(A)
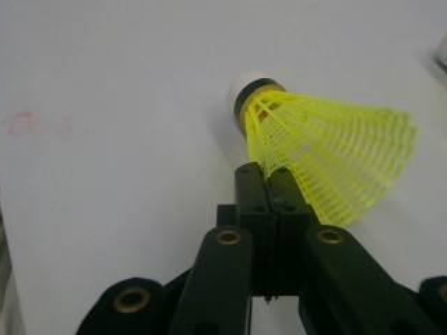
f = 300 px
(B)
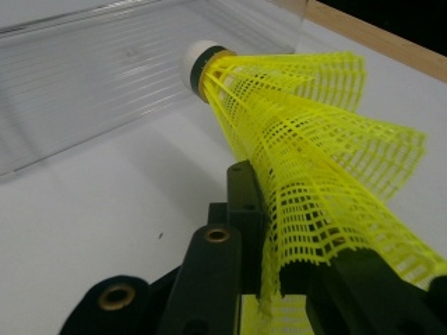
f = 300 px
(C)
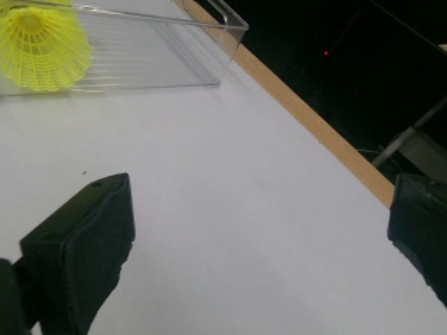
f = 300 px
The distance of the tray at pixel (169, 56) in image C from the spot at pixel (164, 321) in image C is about 0.225 meters.
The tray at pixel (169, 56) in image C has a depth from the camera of 0.288 meters.
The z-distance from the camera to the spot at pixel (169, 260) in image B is 0.148 meters.
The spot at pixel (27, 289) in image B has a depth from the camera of 0.138 meters.
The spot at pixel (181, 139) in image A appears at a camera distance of 0.150 meters.
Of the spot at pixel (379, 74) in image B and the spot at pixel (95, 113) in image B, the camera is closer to the spot at pixel (95, 113) in image B.
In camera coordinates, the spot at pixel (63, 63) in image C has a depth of 0.243 meters.
